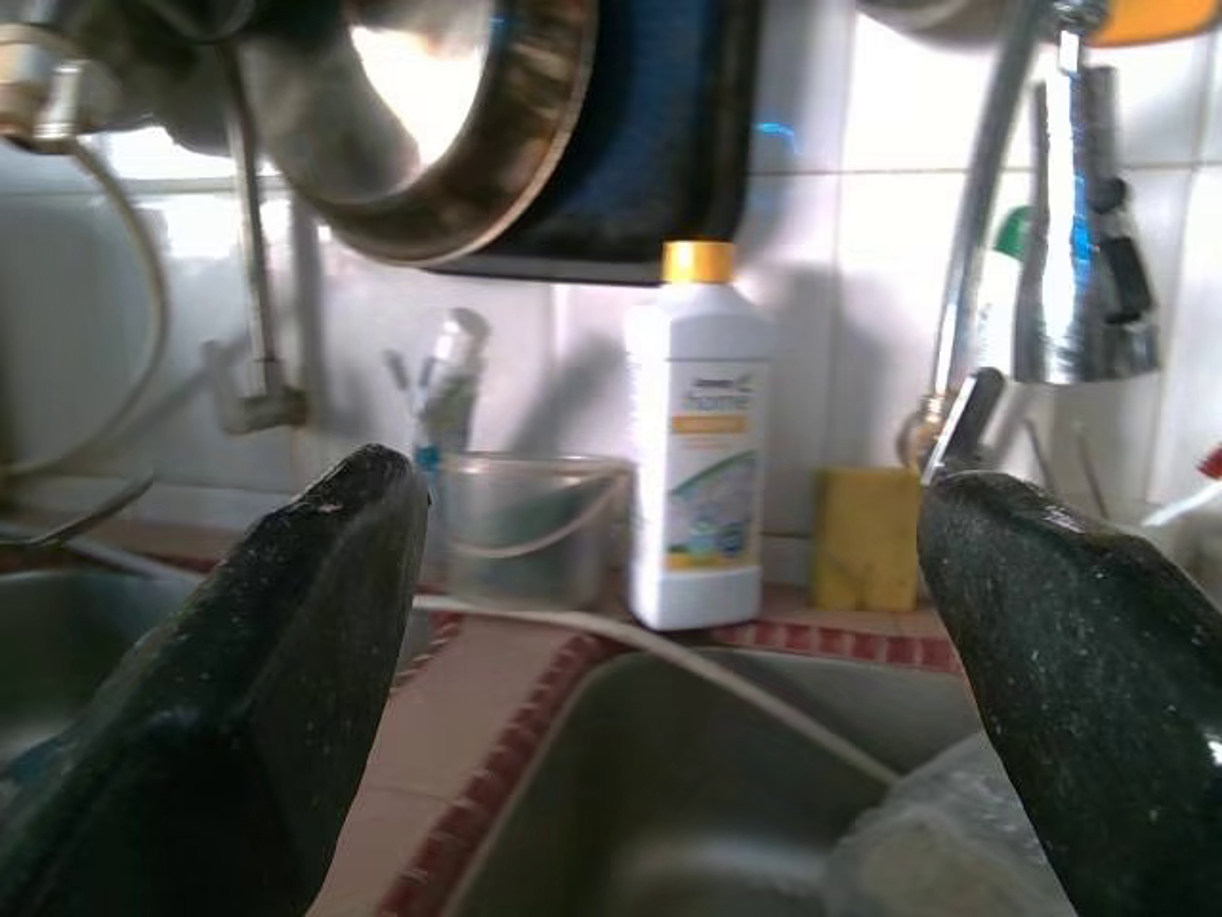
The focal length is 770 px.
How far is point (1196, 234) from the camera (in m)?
0.437
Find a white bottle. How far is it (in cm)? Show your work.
Location: (701, 348)
Edge pixels: (699, 241), (704, 625)
Apparent size = √((704 − 699)² + (625 − 241)²) = 384 px
Actual size ≈ 22.1 cm
Depth = focal length × actual size ÷ apparent size = 770 × 22.1 ÷ 384 = 44.3 cm
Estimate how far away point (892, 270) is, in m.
0.478
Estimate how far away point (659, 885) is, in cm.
45.3
